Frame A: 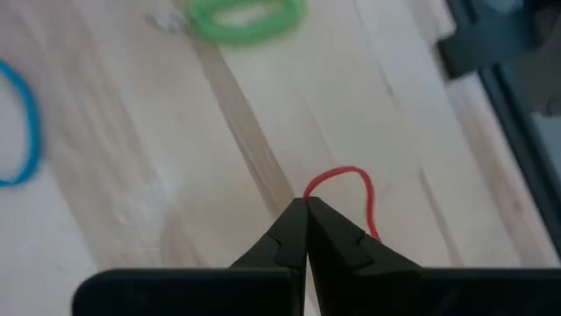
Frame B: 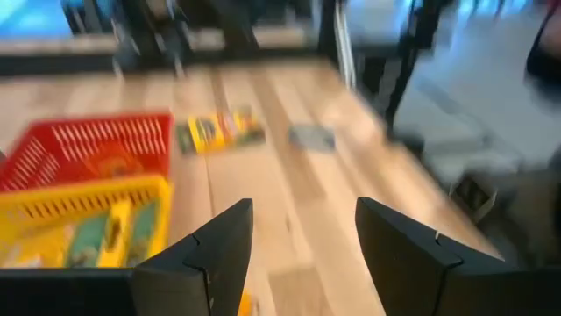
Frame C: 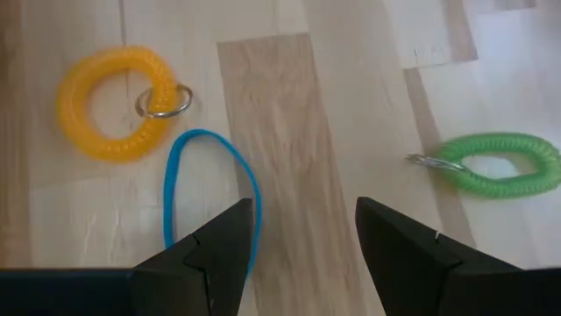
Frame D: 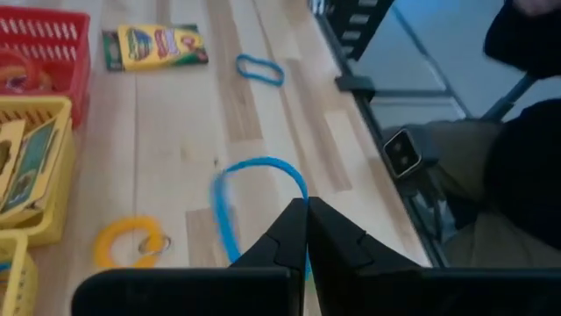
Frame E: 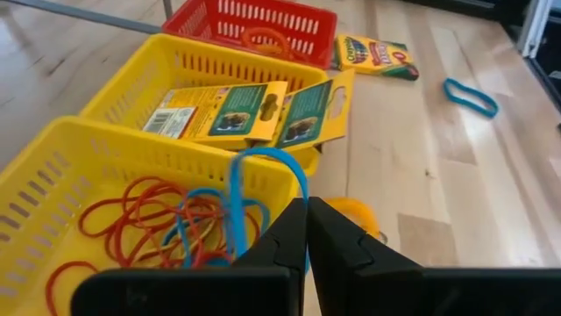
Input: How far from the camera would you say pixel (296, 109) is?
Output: Around 205 millimetres.
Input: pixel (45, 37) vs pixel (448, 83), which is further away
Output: My answer is pixel (448, 83).
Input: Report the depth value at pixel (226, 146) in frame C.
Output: Somewhere near 128 millimetres.
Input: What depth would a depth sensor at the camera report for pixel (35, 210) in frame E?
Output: Looks like 160 millimetres.
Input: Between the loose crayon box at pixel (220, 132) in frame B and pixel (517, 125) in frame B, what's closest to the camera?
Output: It's the loose crayon box at pixel (220, 132) in frame B.
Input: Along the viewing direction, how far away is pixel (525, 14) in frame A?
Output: I'd estimate 156 millimetres.
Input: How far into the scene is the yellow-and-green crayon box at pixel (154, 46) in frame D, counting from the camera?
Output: Roughly 346 millimetres from the viewpoint.
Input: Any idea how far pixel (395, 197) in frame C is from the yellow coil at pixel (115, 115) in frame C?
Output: 133 millimetres or so.
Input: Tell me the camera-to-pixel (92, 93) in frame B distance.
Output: It's roughly 476 millimetres from the lens.
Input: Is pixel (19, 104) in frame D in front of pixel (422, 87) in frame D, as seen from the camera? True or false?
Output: true
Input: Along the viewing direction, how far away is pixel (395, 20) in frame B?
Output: It's roughly 768 millimetres from the lens.
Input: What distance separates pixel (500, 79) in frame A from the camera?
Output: It's 162 millimetres away.
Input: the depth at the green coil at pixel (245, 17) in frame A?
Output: Estimated at 149 millimetres.
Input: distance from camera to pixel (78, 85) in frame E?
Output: It's 270 millimetres away.
